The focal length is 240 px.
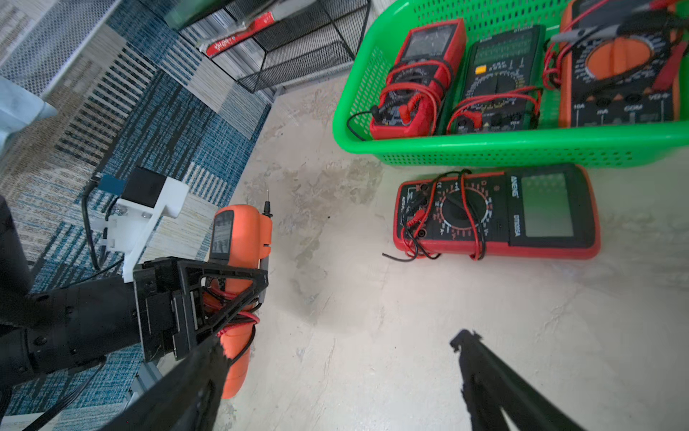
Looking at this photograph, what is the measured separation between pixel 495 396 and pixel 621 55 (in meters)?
0.338

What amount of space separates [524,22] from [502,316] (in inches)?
14.51

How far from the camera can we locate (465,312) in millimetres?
266

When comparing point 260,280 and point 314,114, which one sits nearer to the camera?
point 260,280

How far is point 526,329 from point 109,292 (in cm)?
35.9

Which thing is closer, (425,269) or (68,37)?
(425,269)

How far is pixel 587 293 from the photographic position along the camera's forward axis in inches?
8.68

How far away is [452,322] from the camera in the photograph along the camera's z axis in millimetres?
269

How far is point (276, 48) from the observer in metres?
0.623

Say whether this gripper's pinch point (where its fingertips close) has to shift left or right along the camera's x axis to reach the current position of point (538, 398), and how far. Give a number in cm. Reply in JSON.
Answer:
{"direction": "right", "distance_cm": 5.2}

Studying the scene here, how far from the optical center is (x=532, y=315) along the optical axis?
0.773ft

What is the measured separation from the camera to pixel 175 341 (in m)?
0.171

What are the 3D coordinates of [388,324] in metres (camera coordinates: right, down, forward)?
(0.061, 0.130, 0.305)

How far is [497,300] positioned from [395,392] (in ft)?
0.484

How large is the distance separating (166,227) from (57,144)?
232 millimetres

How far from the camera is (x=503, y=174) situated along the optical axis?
0.264 meters

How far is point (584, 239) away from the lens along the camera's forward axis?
0.692ft

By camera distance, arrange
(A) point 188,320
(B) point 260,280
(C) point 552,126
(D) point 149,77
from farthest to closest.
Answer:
1. (D) point 149,77
2. (C) point 552,126
3. (B) point 260,280
4. (A) point 188,320

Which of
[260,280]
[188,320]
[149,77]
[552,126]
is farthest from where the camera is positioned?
[149,77]

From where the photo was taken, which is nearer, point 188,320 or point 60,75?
point 188,320

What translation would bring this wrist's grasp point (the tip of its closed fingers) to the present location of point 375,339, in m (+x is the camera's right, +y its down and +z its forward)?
(0.044, 0.097, 0.212)

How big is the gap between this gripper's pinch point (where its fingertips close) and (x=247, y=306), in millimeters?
157

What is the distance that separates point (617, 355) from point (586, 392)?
37 mm

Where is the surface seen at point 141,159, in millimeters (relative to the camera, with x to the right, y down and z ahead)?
(-446, -113, 543)

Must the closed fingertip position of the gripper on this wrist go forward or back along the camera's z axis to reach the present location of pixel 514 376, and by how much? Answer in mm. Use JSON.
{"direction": "back", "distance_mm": 24}

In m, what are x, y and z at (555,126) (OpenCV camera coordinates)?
(0.246, -0.093, 0.276)

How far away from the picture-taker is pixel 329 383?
1.043 feet
